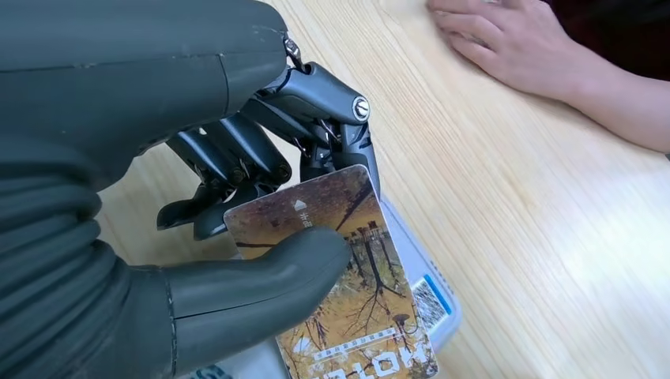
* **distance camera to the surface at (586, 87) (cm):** 28.9
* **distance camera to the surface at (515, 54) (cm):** 29.0
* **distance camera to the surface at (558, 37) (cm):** 28.5
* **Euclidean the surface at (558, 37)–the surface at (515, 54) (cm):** 3.7
